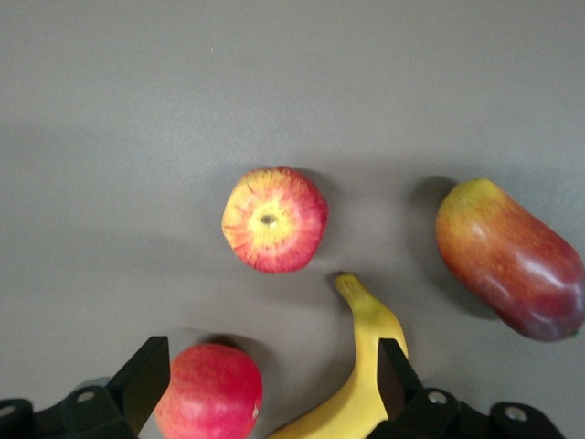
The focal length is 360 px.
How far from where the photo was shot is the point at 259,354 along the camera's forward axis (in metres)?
0.300

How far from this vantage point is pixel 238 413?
244 mm

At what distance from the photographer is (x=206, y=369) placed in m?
0.250

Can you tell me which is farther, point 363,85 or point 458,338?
point 458,338

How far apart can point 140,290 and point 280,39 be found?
23.2 cm

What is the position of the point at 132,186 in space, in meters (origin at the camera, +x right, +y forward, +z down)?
(-0.133, 0.289, -0.031)

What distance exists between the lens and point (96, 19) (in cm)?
27.2

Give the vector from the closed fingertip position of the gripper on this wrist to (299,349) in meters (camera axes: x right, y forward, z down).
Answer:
(0.014, 0.131, 0.043)

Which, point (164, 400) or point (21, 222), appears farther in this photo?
point (21, 222)

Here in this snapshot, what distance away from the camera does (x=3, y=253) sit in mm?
310

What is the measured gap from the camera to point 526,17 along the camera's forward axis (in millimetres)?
242

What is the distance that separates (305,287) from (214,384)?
3.85 inches

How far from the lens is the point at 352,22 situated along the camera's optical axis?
0.254m

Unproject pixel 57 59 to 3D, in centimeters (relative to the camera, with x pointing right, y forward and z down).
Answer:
(-19.0, 28.0, -13.0)

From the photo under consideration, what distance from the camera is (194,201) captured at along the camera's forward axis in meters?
0.286

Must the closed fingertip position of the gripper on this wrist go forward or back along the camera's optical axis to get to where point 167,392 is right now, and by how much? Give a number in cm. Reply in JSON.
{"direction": "forward", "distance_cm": 8.0}

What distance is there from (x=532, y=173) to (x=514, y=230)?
6.9 centimetres

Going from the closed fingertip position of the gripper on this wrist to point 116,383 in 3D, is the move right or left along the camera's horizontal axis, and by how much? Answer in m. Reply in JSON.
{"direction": "left", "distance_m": 0.049}

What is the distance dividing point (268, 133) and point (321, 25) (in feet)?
0.285

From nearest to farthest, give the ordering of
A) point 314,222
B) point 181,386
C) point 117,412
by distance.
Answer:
1. point 117,412
2. point 314,222
3. point 181,386

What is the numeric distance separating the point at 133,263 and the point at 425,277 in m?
0.240

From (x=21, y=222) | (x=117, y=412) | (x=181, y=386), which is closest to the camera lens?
(x=117, y=412)

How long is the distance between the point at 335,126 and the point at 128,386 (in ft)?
0.701

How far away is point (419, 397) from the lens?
0.107 meters

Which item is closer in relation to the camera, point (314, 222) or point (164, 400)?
point (314, 222)

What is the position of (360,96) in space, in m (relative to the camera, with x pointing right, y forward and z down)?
(0.048, 0.261, -0.094)

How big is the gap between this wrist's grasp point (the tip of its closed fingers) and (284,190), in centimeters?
9.7
